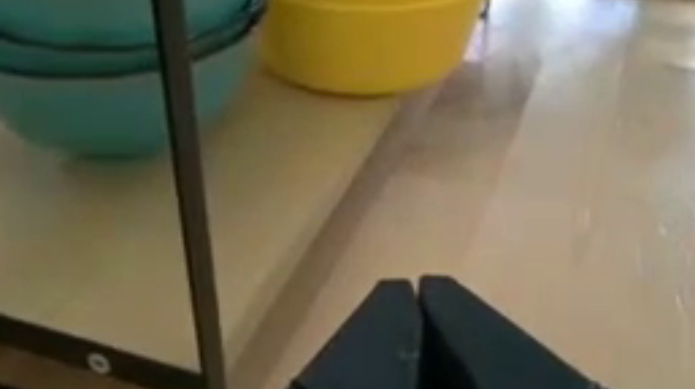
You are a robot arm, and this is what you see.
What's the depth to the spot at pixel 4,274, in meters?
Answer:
0.276 m.
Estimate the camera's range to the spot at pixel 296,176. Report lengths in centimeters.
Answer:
33.0 cm.
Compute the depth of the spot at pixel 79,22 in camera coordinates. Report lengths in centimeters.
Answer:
25.8 cm.
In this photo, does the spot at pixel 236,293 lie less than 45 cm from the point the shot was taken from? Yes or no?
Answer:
Yes.
